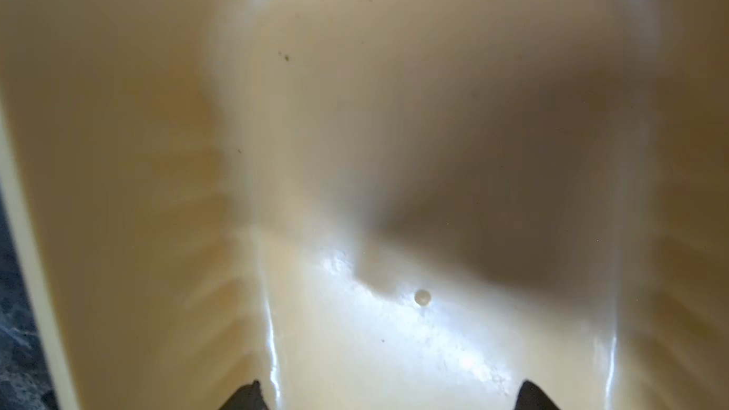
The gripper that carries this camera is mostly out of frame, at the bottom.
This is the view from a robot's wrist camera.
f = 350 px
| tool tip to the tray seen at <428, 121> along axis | 5 centimeters |
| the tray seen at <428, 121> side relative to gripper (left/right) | right |
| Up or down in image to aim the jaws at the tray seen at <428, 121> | up |
